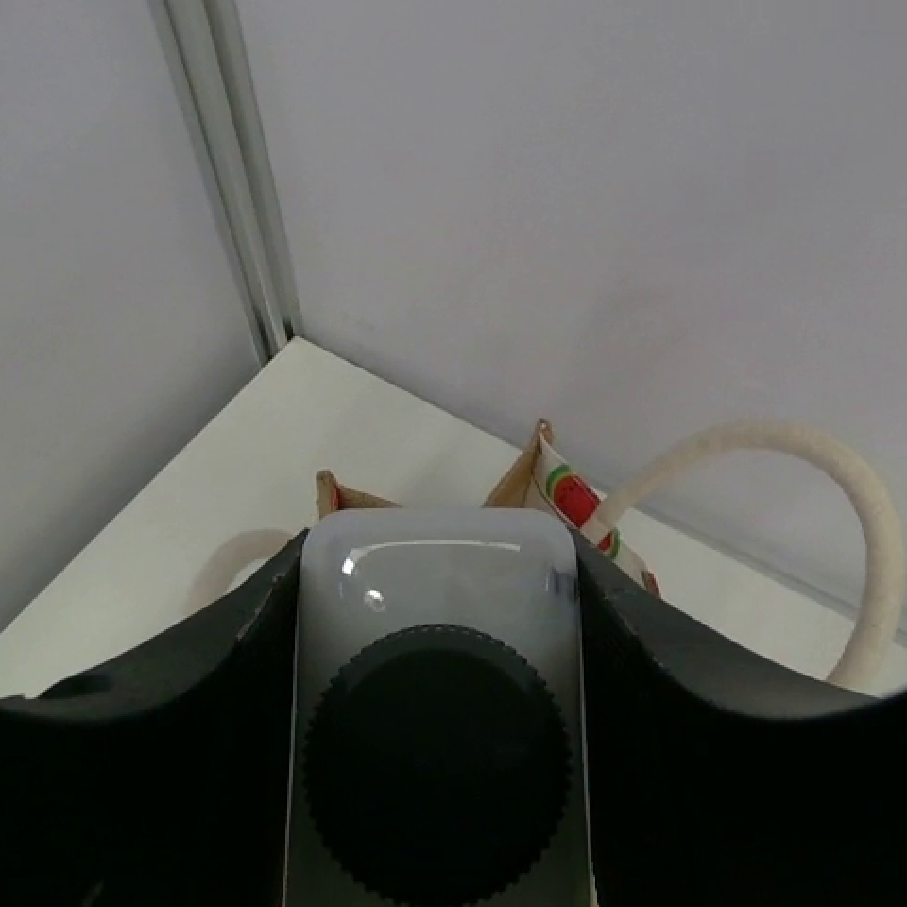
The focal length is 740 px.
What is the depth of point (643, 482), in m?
0.297
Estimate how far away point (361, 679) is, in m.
0.090
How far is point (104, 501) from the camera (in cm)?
51.6
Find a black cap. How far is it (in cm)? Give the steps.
Pixel: (437, 747)
Edges: (305, 766), (567, 766)
Apparent size = 567 - 305 = 262 px
True size ≈ 3.2 cm
Distance from the camera = focal length * true size / apparent size = 740 * 3.2 / 262 = 9.0 cm
